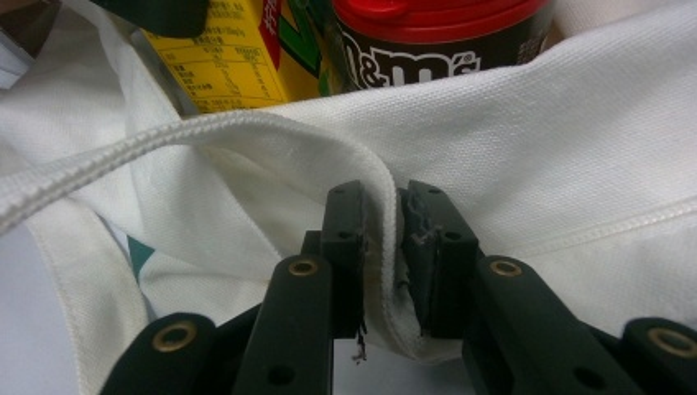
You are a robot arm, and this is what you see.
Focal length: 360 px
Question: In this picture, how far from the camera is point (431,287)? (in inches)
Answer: 3.1 inches.

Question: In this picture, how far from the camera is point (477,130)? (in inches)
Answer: 4.5 inches.

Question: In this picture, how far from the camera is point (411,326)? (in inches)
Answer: 3.7 inches.

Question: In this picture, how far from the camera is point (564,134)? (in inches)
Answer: 4.5 inches.

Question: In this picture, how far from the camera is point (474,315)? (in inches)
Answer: 2.9 inches.

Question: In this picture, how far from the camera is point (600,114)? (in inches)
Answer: 4.4 inches.

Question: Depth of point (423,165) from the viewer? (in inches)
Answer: 4.3 inches.

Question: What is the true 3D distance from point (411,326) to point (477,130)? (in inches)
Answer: 2.5 inches.

